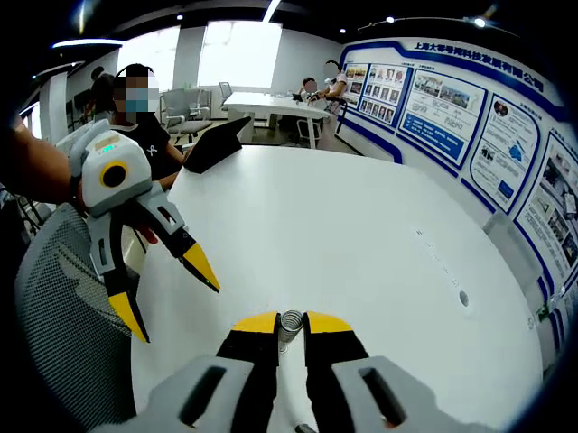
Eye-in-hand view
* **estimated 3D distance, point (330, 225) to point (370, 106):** 11.0 feet
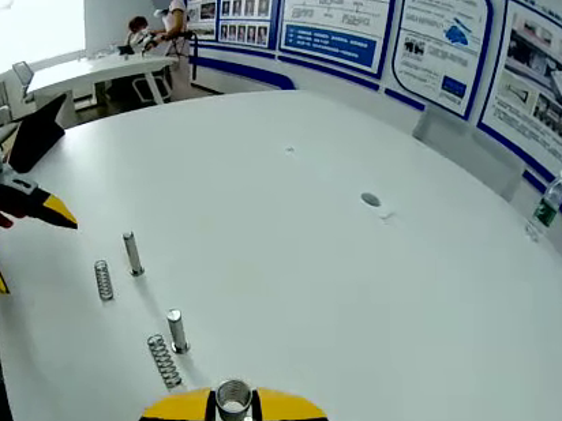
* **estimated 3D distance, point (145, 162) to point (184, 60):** 7.7 feet
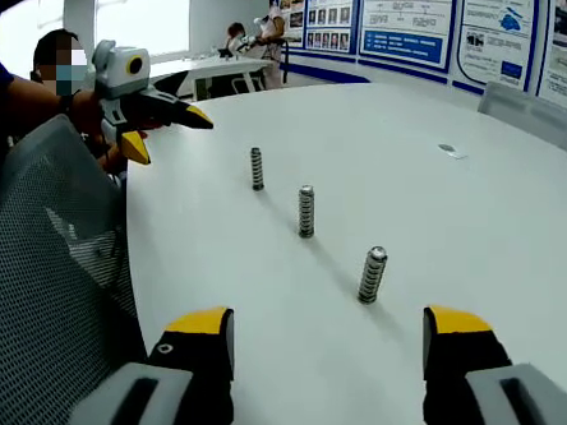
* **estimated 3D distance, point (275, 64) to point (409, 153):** 8.3 feet
